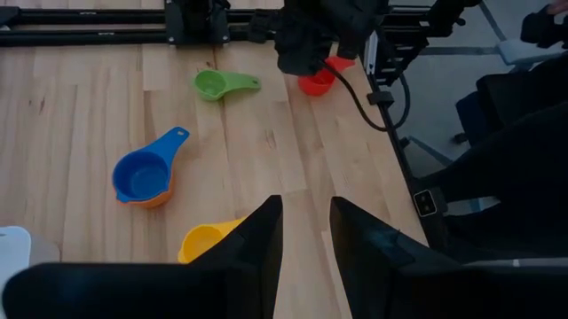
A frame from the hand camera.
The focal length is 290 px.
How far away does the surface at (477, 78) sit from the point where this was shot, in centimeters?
About 195 cm.
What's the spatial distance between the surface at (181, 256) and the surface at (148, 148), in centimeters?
About 17 cm.
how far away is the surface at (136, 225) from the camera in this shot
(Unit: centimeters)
About 45 cm.
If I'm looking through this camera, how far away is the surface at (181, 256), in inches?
About 16 in.
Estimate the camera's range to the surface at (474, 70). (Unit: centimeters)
About 197 cm.
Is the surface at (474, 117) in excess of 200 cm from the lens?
No.
